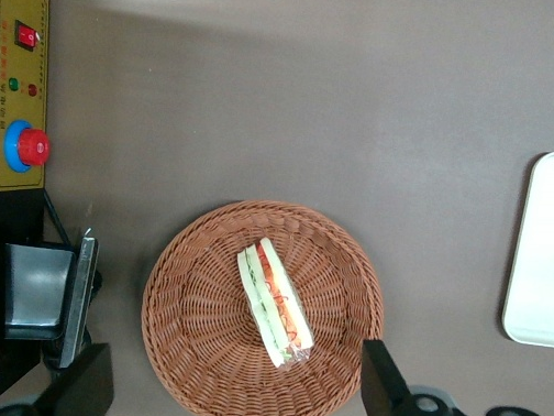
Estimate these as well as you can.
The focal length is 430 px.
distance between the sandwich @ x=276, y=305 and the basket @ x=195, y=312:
14.5 centimeters
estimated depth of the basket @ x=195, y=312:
56.2 centimeters
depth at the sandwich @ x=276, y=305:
46.7 centimeters
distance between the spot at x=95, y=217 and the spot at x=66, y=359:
17.5 centimeters
